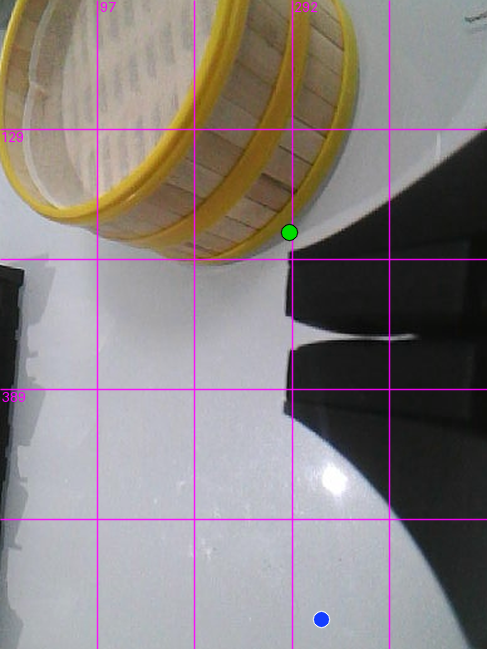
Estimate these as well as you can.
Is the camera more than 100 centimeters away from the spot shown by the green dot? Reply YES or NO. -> NO
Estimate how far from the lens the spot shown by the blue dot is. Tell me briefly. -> Approximately 36.3 centimeters.
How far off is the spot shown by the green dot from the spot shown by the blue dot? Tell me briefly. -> Just about 24.1 centimeters.
